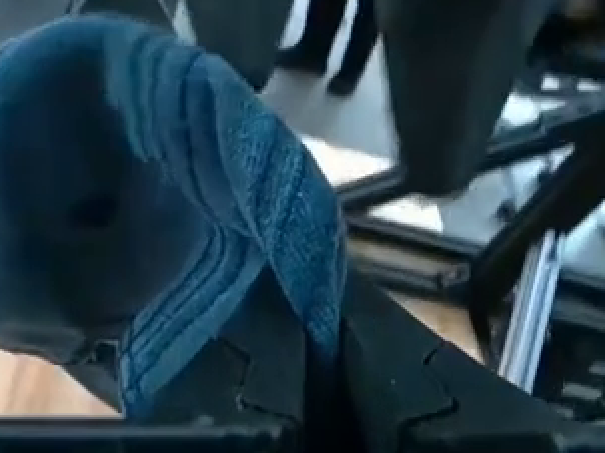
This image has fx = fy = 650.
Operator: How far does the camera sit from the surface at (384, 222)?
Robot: 59.4 centimetres
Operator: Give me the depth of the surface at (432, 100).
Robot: 13.3 centimetres
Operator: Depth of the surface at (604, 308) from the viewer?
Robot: 65.8 centimetres
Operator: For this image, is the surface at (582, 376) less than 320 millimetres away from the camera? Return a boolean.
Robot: false
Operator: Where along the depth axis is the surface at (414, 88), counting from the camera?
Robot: 13.8 centimetres
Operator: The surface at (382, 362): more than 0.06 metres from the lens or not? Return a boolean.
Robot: true
